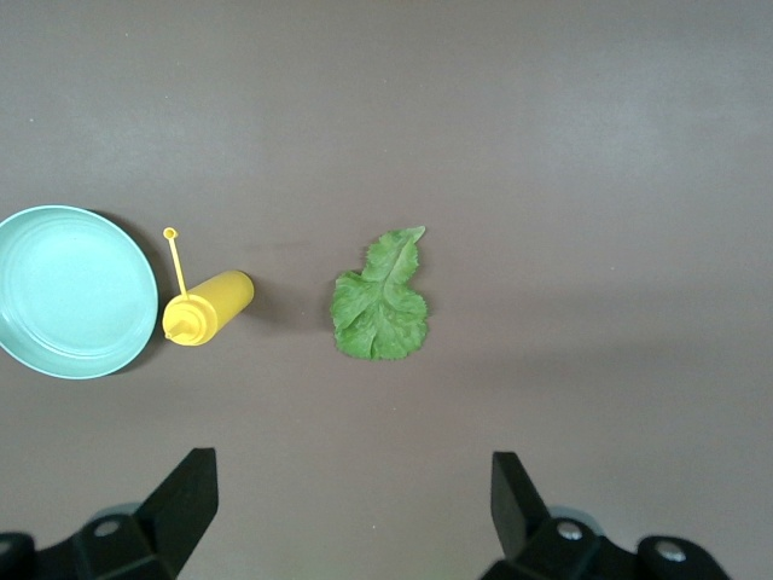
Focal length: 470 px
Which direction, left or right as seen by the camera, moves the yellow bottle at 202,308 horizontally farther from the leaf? left
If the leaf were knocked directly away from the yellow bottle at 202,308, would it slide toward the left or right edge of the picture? right
